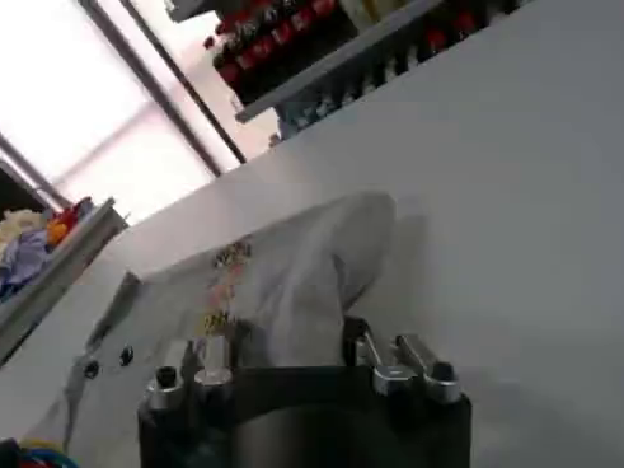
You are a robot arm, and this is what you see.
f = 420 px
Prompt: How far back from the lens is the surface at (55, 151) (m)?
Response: approx. 2.507 m

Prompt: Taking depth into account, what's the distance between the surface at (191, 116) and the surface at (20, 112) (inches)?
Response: approx. 44.6 in

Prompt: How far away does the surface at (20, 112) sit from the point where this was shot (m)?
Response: approx. 2.376 m

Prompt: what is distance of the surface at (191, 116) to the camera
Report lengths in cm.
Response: approx. 215.0 cm

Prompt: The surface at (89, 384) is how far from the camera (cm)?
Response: approx. 32.2 cm

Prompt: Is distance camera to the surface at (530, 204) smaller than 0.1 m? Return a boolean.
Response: false

